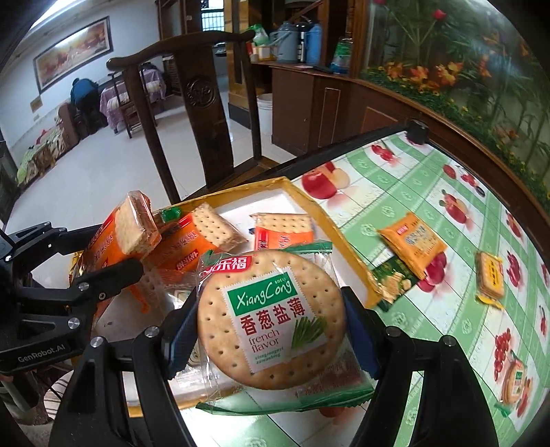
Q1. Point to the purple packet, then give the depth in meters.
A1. no purple packet visible

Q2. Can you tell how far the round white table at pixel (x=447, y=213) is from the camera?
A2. not visible

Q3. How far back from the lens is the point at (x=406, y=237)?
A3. 0.216m

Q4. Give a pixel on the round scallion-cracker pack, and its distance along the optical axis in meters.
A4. (x=271, y=320), 0.091m

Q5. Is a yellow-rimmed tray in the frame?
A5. yes

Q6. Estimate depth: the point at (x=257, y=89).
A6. 1.660m

